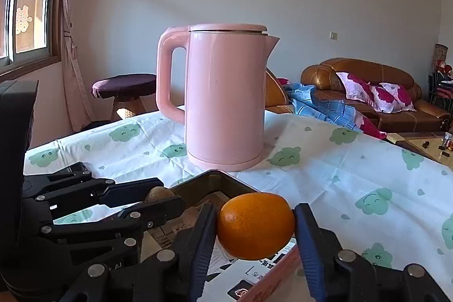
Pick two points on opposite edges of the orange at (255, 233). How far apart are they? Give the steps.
Physical size ≈ 3.4 cm
Endpoints: (255, 192), (255, 260)
Size in pixels = 260 - 192 = 68 px
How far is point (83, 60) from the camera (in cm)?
186.7
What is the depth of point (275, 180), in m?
0.369
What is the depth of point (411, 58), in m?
3.097
